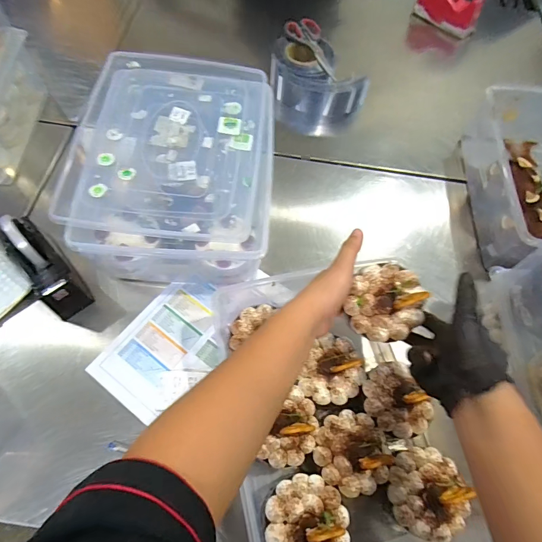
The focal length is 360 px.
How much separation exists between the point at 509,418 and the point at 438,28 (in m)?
1.035

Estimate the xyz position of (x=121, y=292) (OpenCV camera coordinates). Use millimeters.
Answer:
(-255, 36, 612)

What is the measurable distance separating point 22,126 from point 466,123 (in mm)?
953

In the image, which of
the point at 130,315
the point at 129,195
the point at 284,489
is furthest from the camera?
the point at 130,315

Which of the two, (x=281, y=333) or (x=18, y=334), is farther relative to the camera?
(x=18, y=334)

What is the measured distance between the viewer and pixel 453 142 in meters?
0.791

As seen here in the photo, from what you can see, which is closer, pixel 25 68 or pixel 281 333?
pixel 281 333

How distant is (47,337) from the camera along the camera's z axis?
1.879ft

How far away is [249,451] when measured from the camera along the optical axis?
29.4 centimetres

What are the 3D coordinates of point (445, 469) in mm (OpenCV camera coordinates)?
(215, 245, 443)

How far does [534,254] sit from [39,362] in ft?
2.359

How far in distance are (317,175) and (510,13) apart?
1235 mm

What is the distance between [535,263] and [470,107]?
57.1 cm

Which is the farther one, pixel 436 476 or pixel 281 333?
pixel 436 476

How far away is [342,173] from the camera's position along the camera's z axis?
2.476 ft

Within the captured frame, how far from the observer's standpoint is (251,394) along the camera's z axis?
307 millimetres

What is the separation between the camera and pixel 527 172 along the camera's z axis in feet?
2.192

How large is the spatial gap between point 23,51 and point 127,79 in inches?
11.58

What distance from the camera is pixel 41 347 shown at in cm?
56.6

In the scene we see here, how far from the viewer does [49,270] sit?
55.6cm

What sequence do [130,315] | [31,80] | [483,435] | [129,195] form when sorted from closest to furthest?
[483,435], [129,195], [130,315], [31,80]

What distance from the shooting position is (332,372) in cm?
48.2

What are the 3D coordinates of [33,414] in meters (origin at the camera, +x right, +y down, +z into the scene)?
(-0.354, 0.214, 0.536)
